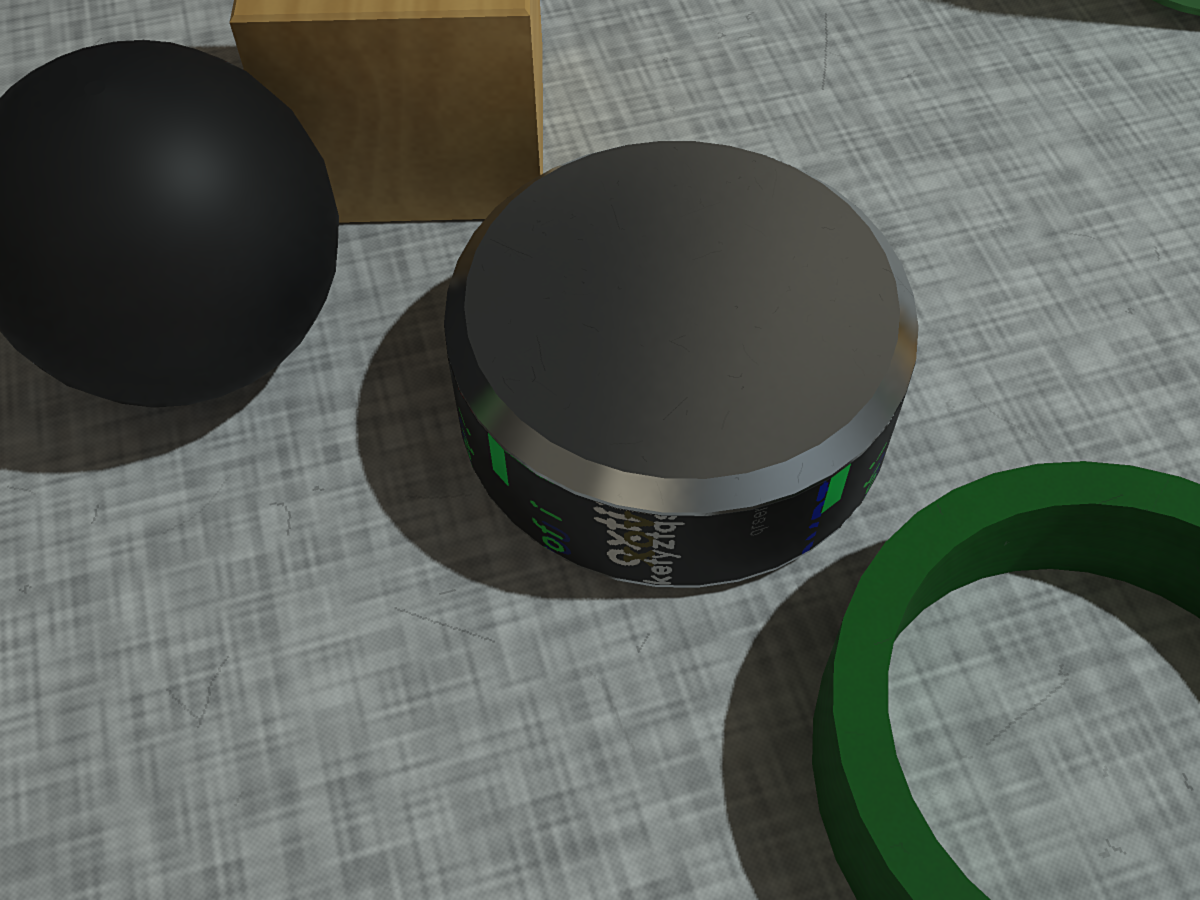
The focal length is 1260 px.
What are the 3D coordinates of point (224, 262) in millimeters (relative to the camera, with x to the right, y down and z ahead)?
(-63, -31, 210)

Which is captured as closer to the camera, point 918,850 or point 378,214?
point 918,850

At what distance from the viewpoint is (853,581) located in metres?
0.231

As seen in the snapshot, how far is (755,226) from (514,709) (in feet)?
0.320

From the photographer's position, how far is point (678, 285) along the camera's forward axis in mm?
224

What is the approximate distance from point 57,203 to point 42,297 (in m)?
0.016

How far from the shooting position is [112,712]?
0.219 metres

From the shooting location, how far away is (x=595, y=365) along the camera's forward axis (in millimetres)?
215

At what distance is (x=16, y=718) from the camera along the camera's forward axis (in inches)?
8.59

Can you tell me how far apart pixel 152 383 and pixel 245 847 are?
3.18 inches

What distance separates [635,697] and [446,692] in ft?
0.109

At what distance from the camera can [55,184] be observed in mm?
202

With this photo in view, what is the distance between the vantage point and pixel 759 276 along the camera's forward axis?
225 millimetres

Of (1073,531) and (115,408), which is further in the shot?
(115,408)

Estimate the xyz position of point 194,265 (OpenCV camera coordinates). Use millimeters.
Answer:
(-67, -30, 208)

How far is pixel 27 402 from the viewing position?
254 millimetres

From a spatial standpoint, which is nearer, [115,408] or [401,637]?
[401,637]
